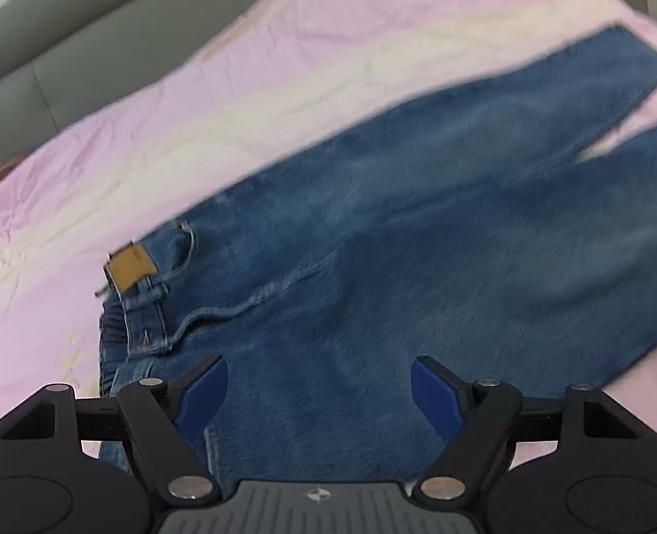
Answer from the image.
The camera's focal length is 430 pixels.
the surface at [40, 303] compared to the surface at [359, 295], nearer - The surface at [359, 295]
greater camera distance (the surface at [354, 271], the surface at [131, 19]) - The surface at [131, 19]
the surface at [409, 121] observed depth - 505 mm
